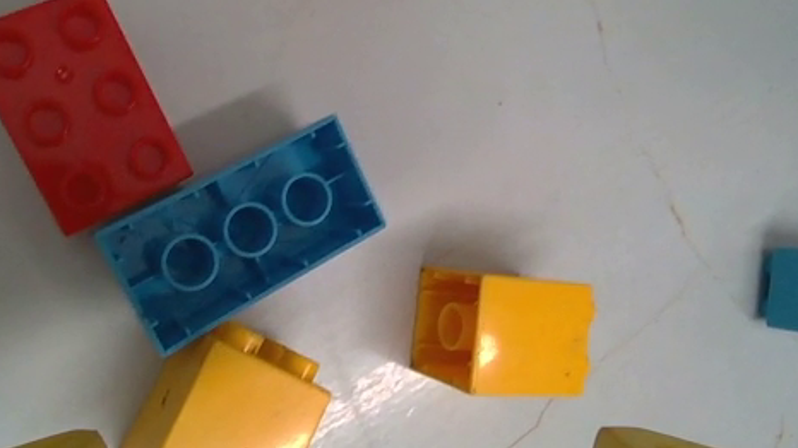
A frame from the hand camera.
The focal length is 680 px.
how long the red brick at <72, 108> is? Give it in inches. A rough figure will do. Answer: 2 in.
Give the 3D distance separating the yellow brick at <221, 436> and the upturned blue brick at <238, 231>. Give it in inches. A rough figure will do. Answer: 2 in.
